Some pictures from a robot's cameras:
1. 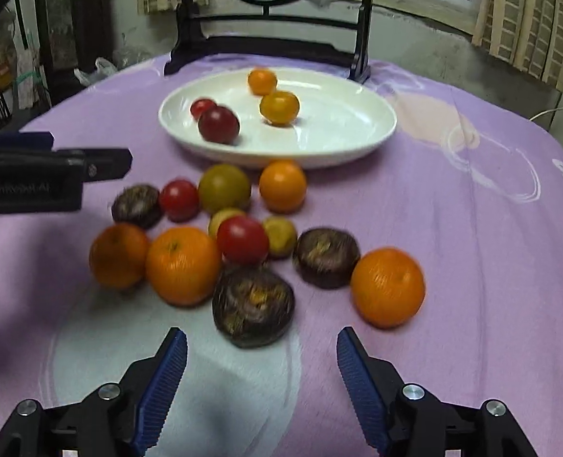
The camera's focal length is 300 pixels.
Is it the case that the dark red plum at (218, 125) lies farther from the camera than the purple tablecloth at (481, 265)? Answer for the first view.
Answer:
yep
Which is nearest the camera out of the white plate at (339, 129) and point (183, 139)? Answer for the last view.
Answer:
point (183, 139)
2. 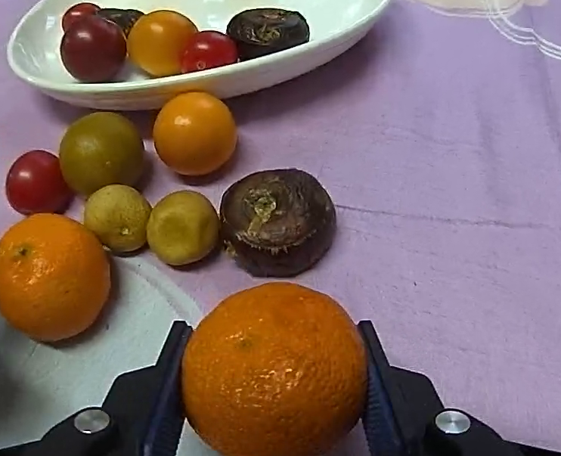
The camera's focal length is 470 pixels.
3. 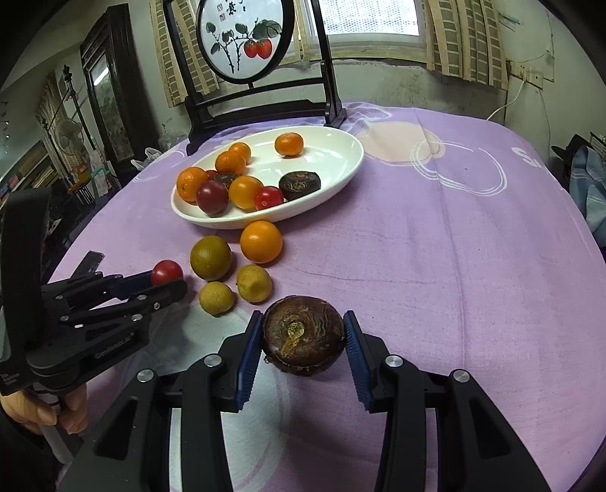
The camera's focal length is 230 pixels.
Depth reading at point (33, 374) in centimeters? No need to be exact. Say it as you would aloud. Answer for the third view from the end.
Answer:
twelve centimetres
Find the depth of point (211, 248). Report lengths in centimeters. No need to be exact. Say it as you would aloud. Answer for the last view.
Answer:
eighteen centimetres
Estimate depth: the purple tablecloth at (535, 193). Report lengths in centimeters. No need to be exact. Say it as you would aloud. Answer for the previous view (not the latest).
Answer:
eighteen centimetres
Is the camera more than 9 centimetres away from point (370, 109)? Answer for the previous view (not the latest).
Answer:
yep
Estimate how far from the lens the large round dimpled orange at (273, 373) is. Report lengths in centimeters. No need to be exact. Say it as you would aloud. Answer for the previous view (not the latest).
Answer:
nine centimetres
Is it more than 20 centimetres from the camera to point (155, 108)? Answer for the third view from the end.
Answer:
yep
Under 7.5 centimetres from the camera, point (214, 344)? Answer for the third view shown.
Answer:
nope
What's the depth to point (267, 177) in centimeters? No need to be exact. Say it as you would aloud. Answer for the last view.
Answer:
thirty centimetres
